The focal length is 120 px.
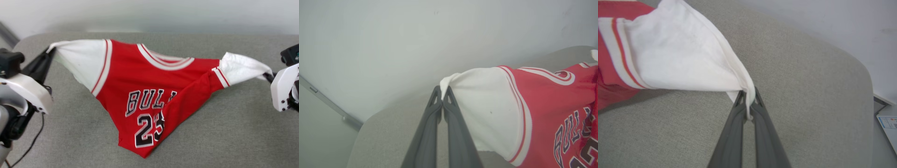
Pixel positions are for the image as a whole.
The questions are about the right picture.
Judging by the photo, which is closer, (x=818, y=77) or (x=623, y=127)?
(x=623, y=127)

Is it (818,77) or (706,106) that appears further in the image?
(818,77)

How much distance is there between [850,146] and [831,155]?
5.6cm

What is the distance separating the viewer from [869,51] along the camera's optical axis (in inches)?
17.15

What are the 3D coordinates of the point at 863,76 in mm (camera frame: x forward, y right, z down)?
(301, 323, -17)

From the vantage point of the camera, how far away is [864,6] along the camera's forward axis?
31.8 cm

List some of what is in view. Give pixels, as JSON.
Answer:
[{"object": "box", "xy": [887, 118]}]

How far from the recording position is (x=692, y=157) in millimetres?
177

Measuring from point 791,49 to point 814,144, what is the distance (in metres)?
0.207

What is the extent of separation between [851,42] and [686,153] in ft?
2.090

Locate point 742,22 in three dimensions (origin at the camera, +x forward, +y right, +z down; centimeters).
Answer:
(27.2, -1.1, -14.6)

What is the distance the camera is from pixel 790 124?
215mm

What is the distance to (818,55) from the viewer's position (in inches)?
11.17

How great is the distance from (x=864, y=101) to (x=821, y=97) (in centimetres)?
13.5

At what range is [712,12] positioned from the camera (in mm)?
268

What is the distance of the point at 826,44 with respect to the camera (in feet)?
1.033

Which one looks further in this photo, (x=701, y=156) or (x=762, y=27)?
(x=762, y=27)

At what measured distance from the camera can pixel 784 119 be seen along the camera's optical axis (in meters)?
0.215
